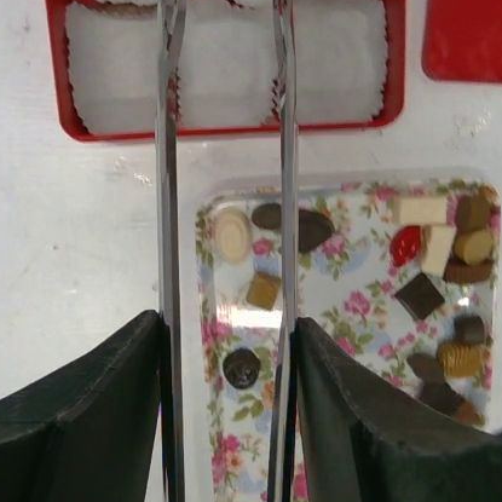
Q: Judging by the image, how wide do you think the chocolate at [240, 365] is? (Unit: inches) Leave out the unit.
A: 1.1
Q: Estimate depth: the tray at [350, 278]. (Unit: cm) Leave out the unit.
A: 38.2
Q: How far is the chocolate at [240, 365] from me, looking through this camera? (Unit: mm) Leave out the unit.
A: 384
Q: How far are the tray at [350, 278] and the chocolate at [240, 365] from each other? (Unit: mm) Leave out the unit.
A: 102
